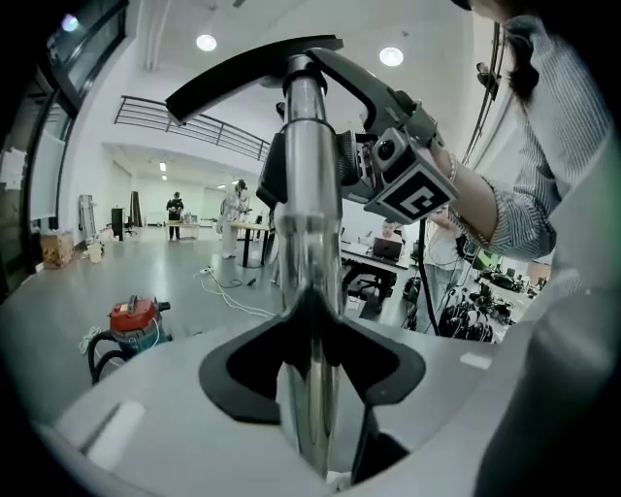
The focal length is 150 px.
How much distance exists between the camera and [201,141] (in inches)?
119.82

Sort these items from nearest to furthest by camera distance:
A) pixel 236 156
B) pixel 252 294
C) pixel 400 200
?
pixel 400 200
pixel 252 294
pixel 236 156

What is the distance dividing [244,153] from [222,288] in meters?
4.544

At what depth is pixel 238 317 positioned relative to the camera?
1.235m

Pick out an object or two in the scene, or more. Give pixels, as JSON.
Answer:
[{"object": "wand", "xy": [309, 193]}]

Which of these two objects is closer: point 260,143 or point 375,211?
point 375,211

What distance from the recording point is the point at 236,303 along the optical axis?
145.3 centimetres

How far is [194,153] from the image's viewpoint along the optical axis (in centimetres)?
301.4

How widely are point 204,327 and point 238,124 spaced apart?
5589 mm

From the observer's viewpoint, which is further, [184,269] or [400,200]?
[184,269]

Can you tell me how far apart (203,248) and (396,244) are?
4.052 m

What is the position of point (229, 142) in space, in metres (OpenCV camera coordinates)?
(-2.556, -3.306, 3.694)

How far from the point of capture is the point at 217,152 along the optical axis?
351.8 centimetres

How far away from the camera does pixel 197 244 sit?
3.446 m

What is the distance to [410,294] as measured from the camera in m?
2.236

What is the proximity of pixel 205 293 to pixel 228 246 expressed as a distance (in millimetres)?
1530

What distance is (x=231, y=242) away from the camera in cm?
282.6

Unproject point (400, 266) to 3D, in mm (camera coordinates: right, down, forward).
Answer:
(828, 184, 1219)
